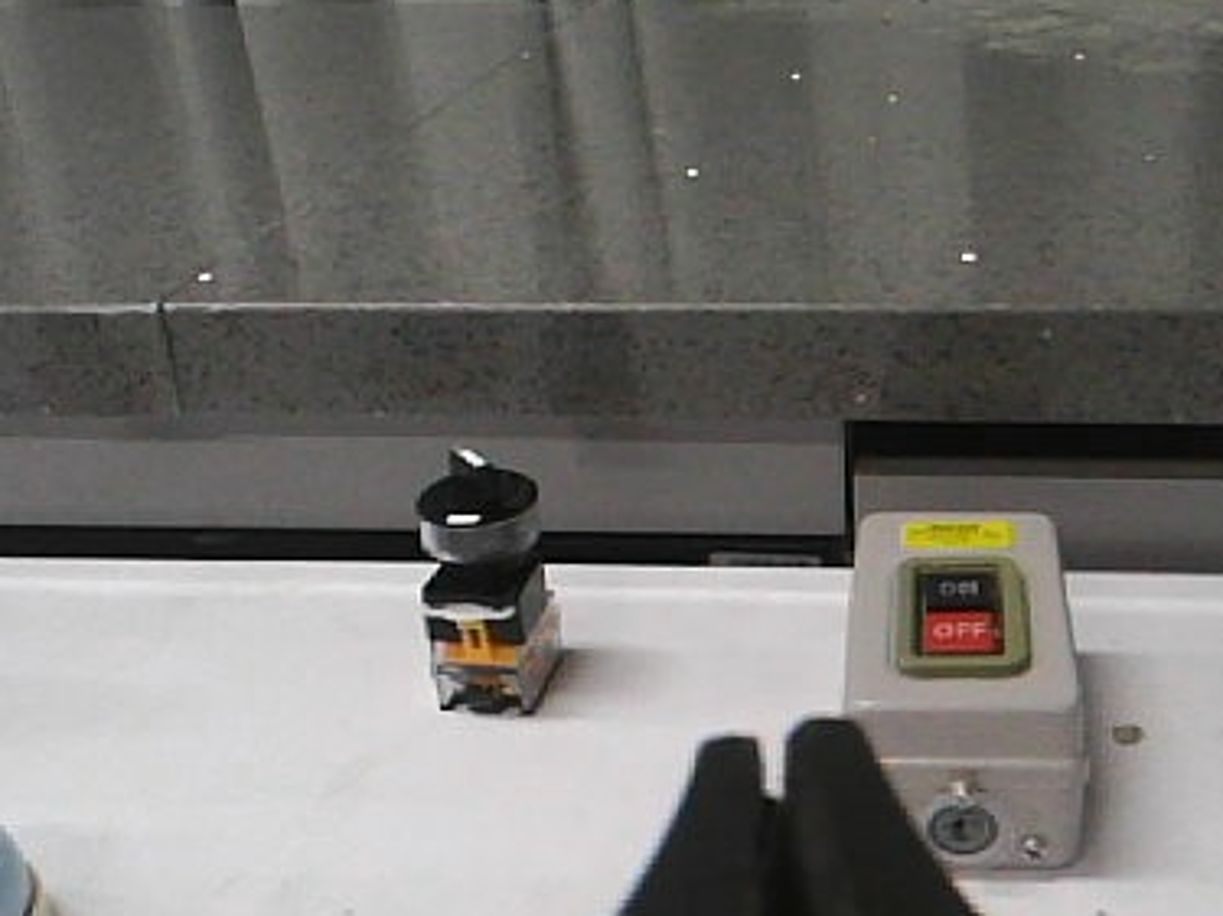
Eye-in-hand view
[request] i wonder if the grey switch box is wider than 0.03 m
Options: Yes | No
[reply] Yes
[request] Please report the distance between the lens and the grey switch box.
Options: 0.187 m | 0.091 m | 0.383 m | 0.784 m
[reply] 0.383 m
